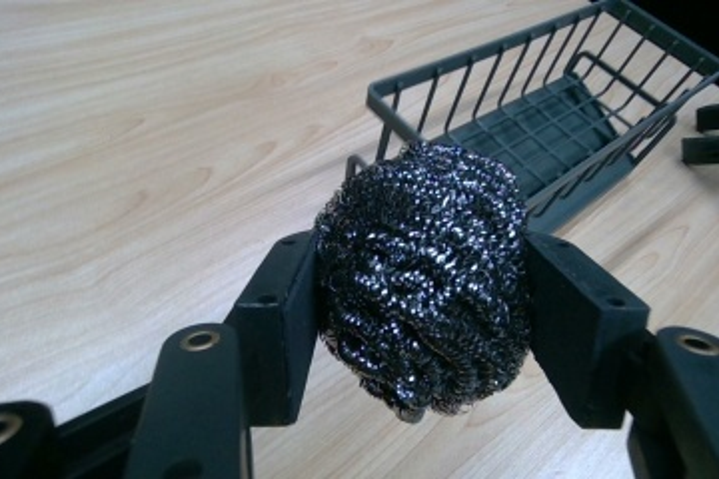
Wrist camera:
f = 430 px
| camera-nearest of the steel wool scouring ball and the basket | the steel wool scouring ball |
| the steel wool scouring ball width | 44 millimeters |
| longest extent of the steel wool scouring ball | 62 millimeters |
